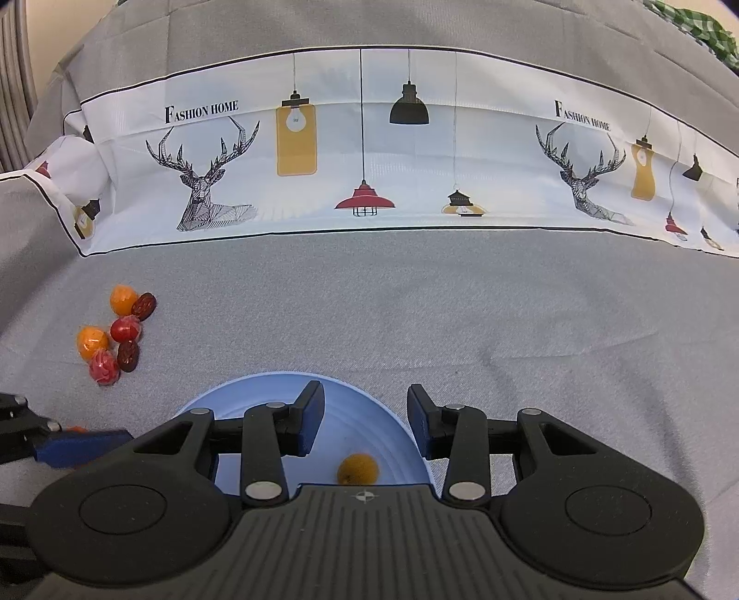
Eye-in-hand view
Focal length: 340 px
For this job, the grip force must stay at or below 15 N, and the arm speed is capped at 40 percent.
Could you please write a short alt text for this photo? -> A black gripper is in front of a blue plate holding a round orange-brown item, with more small round items on a grey surface.
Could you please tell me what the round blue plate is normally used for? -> It is normally used for holding or serving food.
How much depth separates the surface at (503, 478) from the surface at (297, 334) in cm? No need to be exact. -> The distance from the camera to the surface at (297, 334) minus the distance to the surface at (503, 478) comes out to 12 cm.
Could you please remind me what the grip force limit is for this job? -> The grip force limit for this job is 15 N.
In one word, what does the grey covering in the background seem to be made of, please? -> Fabric
